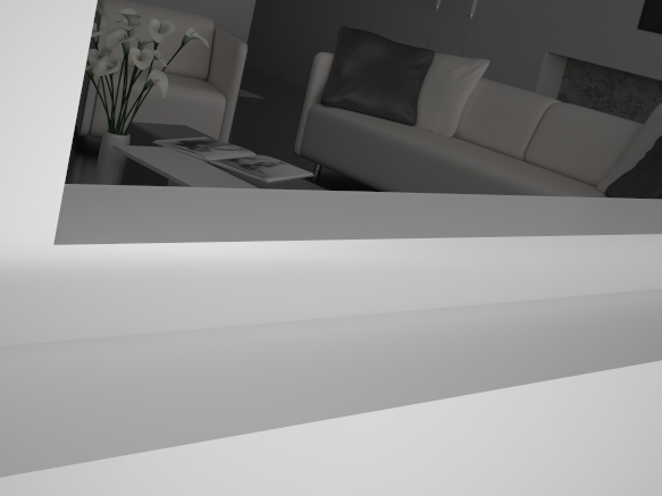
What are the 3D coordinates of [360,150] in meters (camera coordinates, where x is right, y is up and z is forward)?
(0.16, 0.52, 5.27)

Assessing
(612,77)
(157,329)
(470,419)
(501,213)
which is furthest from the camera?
(612,77)

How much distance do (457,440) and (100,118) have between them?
3740mm

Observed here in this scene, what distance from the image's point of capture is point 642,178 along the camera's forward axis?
173 inches

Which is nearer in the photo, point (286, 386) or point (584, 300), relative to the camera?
point (286, 386)

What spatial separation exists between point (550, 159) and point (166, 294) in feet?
15.4

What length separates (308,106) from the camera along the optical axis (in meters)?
5.55

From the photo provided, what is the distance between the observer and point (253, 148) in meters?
5.87

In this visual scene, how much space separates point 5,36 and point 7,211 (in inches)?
3.8

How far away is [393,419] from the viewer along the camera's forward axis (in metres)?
1.37

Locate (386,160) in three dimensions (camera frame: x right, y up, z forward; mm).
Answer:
(285, 451, 5144)

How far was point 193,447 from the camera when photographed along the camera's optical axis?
114 cm

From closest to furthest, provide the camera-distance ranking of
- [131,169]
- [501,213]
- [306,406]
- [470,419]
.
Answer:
1. [306,406]
2. [501,213]
3. [470,419]
4. [131,169]

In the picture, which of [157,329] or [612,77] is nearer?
[157,329]

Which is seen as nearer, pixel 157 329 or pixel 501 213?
pixel 157 329

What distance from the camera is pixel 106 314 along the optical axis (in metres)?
0.60

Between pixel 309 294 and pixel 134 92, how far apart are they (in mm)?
4340

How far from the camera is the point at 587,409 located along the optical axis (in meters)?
1.71

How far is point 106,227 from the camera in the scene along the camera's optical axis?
610 mm

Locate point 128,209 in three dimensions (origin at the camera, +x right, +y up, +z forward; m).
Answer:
(-0.13, 0.03, 0.66)

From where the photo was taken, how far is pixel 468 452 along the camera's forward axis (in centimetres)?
151

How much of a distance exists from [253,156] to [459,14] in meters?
4.39

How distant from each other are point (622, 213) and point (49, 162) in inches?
27.7
